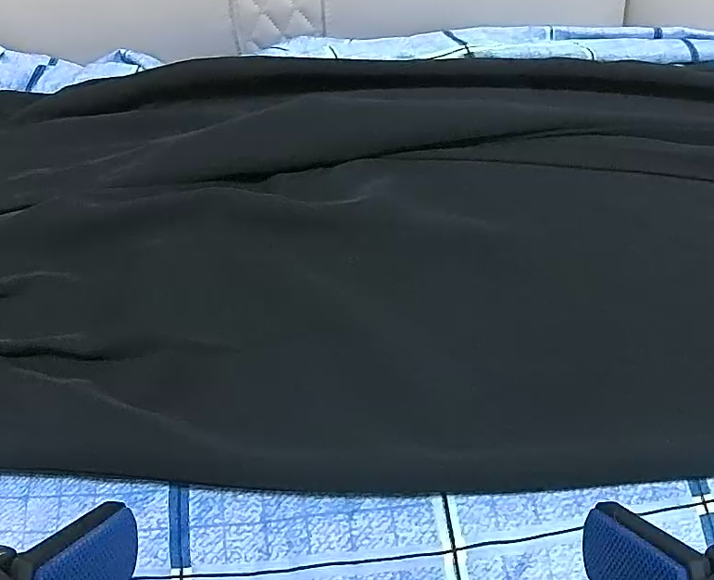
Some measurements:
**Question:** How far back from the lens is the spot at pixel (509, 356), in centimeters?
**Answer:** roughly 30.0cm

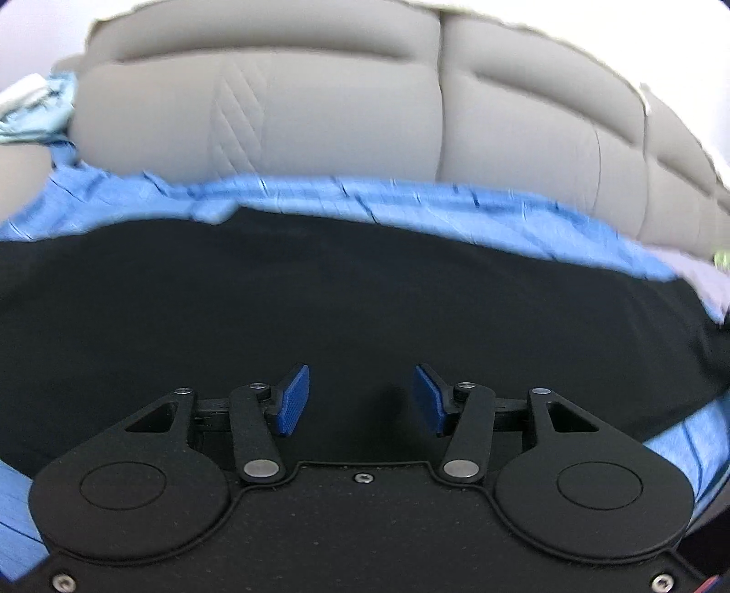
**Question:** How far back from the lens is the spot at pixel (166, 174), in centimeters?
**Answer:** roughly 45.6cm

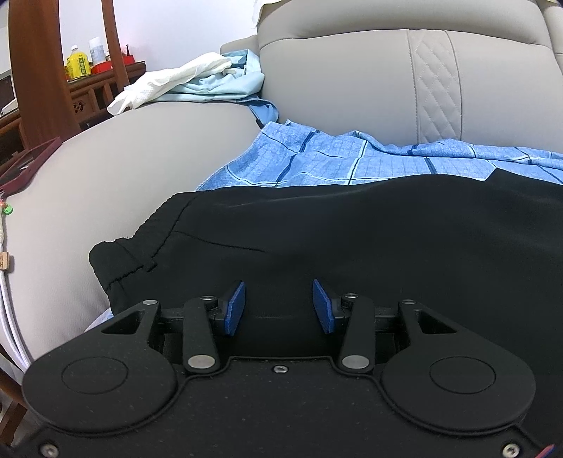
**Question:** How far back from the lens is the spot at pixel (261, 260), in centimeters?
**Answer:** roughly 17.2cm

